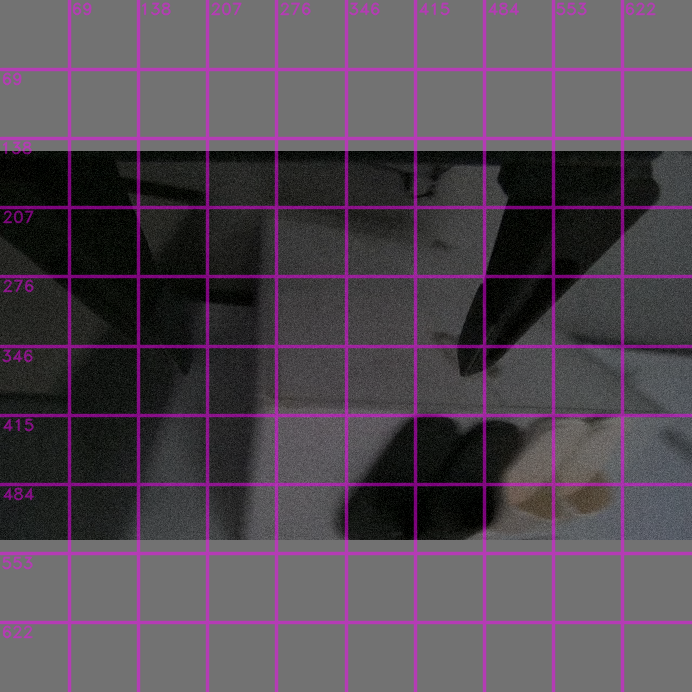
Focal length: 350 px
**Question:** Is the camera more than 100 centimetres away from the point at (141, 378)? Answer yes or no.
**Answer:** no

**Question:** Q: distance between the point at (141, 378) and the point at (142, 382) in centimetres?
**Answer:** 0.9

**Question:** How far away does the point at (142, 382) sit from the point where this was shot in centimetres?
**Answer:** 46.2

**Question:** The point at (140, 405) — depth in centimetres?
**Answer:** 45.4

